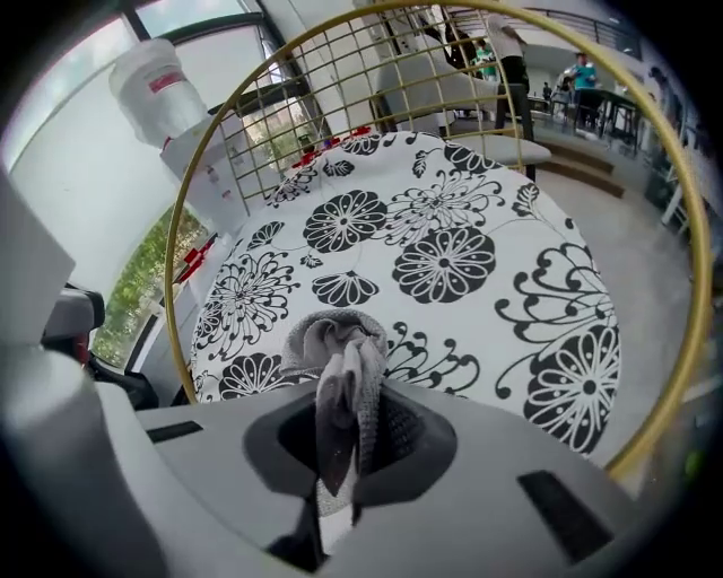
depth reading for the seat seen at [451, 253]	12.9 centimeters
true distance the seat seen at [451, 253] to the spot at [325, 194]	17.6 centimeters
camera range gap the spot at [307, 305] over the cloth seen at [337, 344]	5.5 centimeters
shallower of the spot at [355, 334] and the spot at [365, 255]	the spot at [355, 334]
